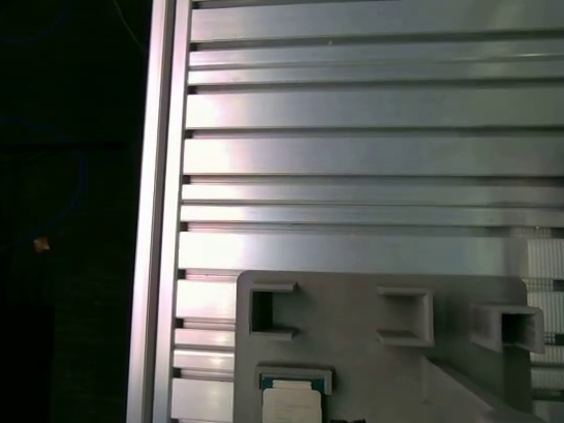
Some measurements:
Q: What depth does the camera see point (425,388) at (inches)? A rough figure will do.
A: 12 inches
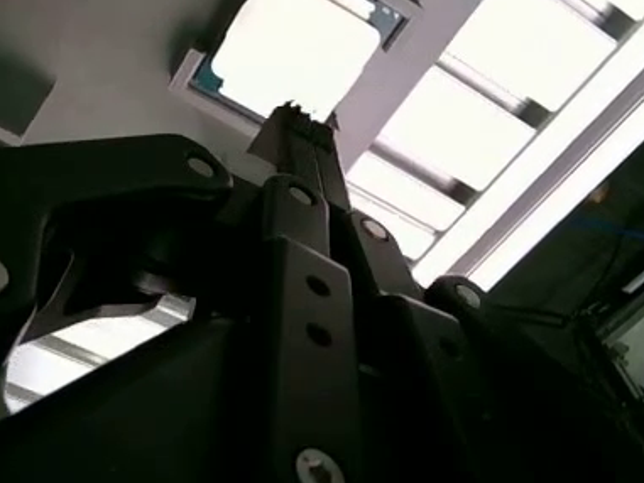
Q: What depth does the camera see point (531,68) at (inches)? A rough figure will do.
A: 10 inches
